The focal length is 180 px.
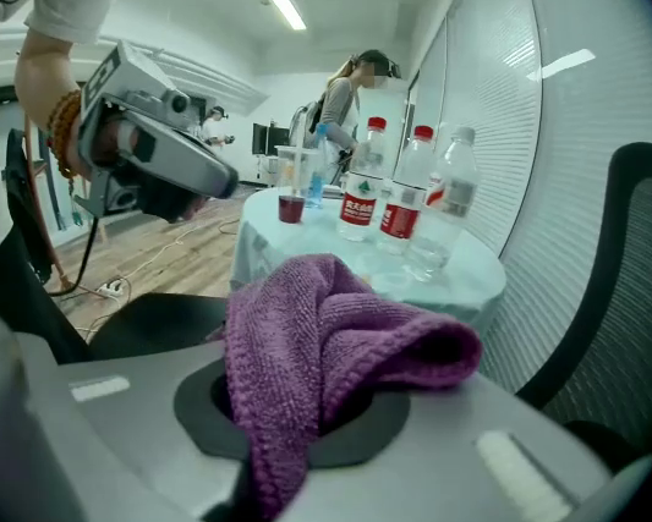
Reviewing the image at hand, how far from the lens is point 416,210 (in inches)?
11.83

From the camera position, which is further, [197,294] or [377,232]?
[197,294]

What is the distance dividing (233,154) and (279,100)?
1662mm

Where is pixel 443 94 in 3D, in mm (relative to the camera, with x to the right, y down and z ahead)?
(1049, -1337, 1075)

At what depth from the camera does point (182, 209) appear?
135 millimetres

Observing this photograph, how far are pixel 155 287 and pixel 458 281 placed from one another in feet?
4.936

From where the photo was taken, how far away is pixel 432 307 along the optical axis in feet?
0.810

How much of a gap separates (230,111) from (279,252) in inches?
178.61

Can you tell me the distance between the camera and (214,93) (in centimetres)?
220.3

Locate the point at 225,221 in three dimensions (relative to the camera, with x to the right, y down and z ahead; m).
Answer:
(-1.206, -0.459, 1.987)

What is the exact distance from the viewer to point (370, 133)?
28.0cm

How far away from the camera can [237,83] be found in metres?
2.135

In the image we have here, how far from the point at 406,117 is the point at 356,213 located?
12.394 ft

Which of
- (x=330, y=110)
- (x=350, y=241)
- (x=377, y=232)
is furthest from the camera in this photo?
(x=330, y=110)

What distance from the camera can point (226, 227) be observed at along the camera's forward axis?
1.862 m

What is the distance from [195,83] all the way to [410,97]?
3764 mm

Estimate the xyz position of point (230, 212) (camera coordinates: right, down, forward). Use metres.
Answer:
(-1.314, -0.664, 2.277)

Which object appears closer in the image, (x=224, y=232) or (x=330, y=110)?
(x=330, y=110)

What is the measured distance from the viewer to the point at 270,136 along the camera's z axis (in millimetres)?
2567

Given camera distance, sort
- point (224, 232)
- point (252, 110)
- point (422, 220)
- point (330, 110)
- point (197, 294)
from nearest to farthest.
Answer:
1. point (422, 220)
2. point (330, 110)
3. point (197, 294)
4. point (224, 232)
5. point (252, 110)

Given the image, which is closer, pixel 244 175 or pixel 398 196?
pixel 398 196

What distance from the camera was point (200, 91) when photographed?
1.937 m

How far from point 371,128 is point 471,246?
469mm
